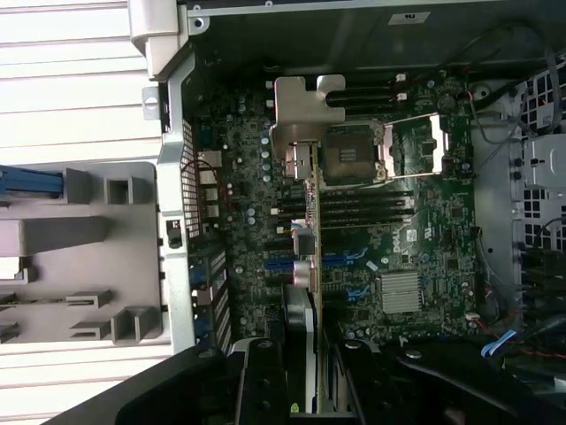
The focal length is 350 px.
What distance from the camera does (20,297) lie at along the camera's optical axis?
402 millimetres

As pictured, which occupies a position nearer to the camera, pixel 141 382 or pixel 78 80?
pixel 141 382

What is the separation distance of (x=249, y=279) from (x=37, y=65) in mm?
351

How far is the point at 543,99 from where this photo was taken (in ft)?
1.20

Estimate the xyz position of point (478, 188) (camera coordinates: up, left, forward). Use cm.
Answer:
(3.4, -23.1, 40.7)

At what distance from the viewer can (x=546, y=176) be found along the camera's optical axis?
313 mm

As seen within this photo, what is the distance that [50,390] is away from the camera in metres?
0.41

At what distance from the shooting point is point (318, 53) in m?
0.34

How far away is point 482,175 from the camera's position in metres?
0.41

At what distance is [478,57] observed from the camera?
1.166ft

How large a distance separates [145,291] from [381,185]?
0.30 meters

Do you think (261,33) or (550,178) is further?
(550,178)

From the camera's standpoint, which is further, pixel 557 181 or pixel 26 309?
pixel 26 309

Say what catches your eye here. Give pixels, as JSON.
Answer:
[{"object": "gpu", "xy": [309, 257]}]

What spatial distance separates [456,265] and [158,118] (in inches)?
13.61

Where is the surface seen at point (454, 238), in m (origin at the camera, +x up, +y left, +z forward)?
(-0.025, -0.196, 0.395)

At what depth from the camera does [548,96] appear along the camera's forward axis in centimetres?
35.9

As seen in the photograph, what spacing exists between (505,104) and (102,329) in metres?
0.54
